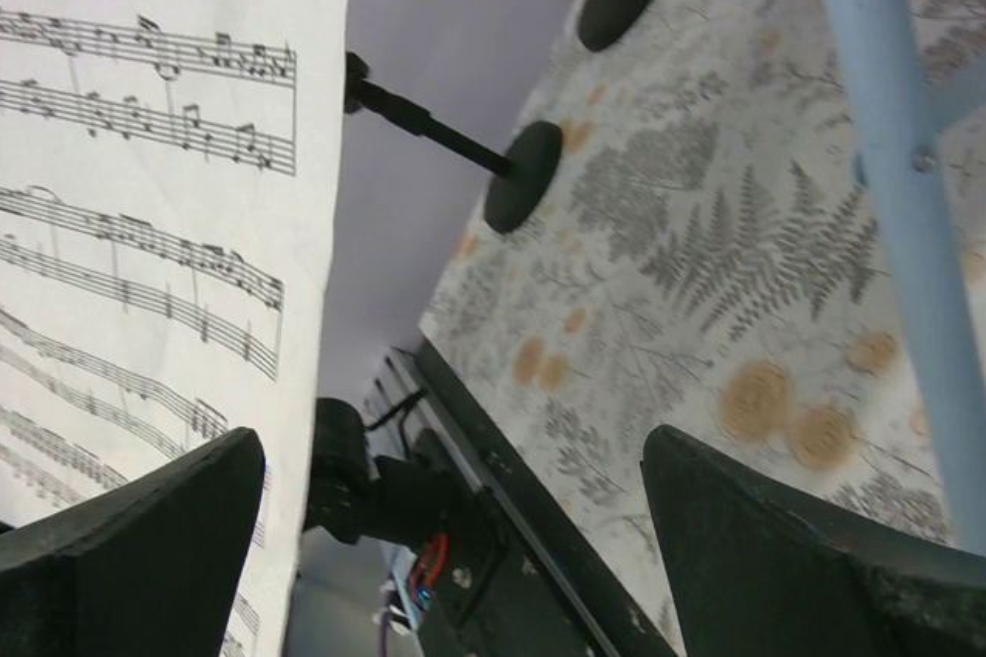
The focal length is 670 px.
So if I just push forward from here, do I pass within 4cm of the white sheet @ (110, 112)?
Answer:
no
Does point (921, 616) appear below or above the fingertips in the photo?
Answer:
below
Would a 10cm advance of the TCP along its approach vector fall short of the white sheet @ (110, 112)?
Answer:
no
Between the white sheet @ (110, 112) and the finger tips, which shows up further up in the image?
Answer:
the white sheet @ (110, 112)
